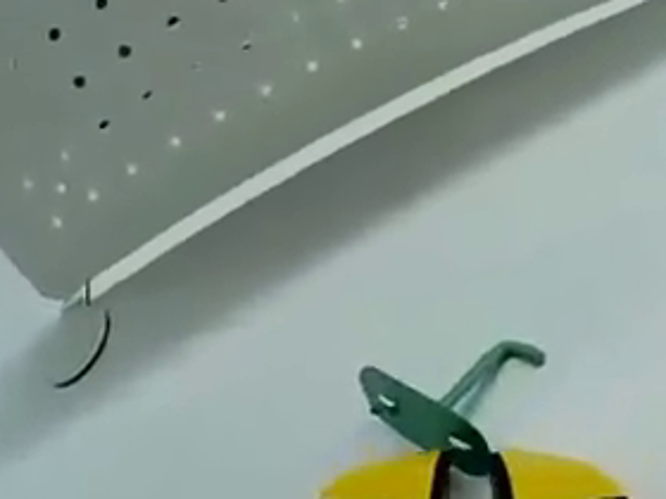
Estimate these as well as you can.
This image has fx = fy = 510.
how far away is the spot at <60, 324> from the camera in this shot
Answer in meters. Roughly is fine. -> 0.26 meters
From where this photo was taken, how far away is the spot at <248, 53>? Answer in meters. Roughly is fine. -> 0.23 meters
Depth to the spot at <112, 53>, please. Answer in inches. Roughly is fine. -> 8 inches
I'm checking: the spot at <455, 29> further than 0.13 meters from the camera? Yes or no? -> Yes
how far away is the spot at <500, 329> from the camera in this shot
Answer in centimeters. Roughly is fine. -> 15 centimeters
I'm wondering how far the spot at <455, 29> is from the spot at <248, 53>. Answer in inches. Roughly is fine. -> 5 inches
